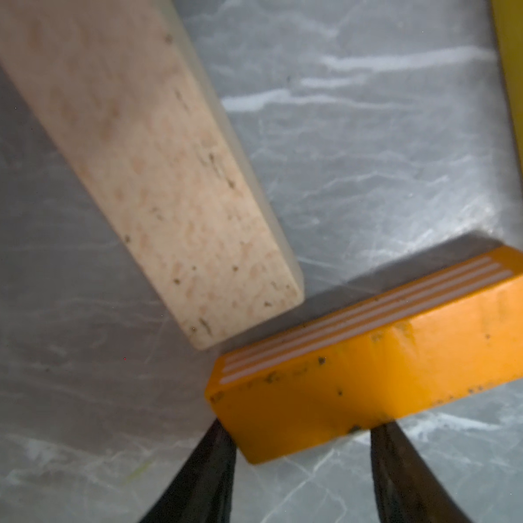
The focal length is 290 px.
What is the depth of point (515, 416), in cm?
9.8
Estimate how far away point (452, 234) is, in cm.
7.6
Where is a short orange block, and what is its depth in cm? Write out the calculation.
Position in the image: (453, 334)
Edge pixels: (363, 301), (408, 415)
Size in pixels = √((408 - 363)² + (415 - 301)²) = 123 px
Actual size ≈ 3.1 cm
Distance from the camera = focal length × actual size / size in pixels = 290 × 3.1 / 123 = 7.3 cm
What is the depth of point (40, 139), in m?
0.07
